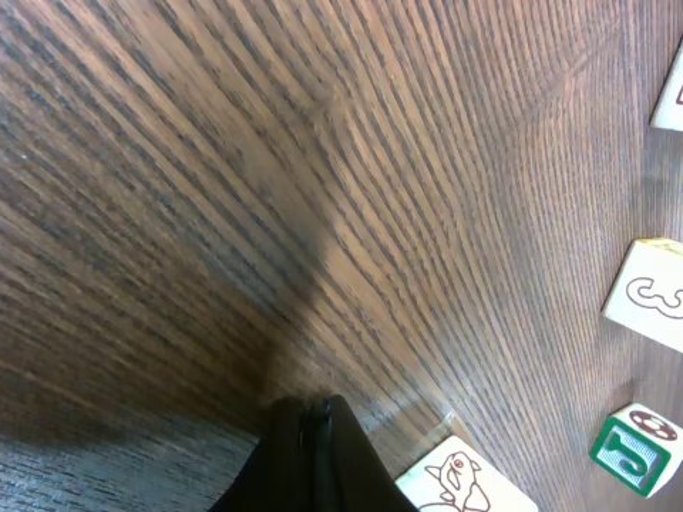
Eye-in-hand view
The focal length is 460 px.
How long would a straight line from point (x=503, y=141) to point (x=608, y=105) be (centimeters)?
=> 4.2 cm
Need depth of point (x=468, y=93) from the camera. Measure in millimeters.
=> 90 mm
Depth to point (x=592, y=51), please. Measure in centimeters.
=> 11.0 cm
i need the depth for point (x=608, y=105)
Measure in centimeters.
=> 12.3 cm
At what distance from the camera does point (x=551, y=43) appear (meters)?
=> 0.099 m
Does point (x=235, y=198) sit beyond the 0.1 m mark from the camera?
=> no
